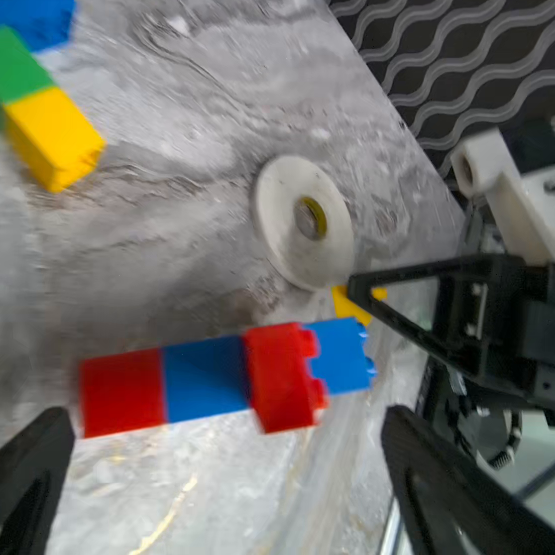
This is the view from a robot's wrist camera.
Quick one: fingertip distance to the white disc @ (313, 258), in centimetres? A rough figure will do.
21 cm
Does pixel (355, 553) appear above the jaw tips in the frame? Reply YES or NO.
NO
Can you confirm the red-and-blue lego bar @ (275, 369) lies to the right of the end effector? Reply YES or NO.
YES
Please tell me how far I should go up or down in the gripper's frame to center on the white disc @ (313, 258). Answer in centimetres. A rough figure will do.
down by 6 cm
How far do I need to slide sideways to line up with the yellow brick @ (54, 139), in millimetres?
left by 93 mm
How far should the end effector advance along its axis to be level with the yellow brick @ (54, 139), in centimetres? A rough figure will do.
12 cm
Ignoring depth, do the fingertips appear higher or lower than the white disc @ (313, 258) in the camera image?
lower
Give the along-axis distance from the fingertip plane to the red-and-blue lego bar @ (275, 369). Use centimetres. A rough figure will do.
2 cm
